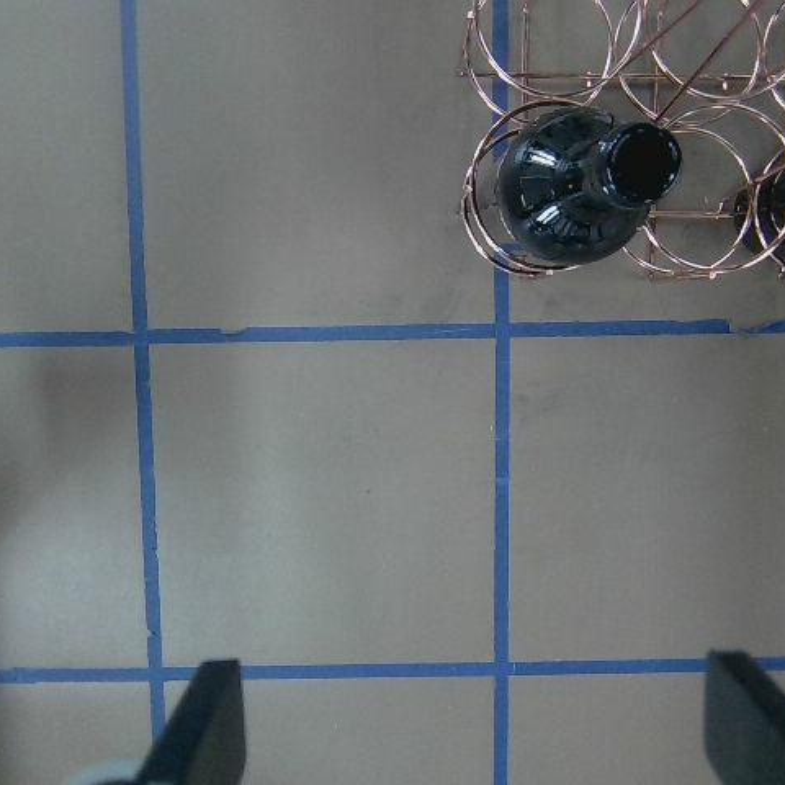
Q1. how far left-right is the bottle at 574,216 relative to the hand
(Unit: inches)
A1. right 2.3

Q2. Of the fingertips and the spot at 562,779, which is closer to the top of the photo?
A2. the fingertips

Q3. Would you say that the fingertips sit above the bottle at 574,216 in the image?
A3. no

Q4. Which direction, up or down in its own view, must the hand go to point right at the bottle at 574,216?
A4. up

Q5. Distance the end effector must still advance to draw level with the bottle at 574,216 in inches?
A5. 7.4

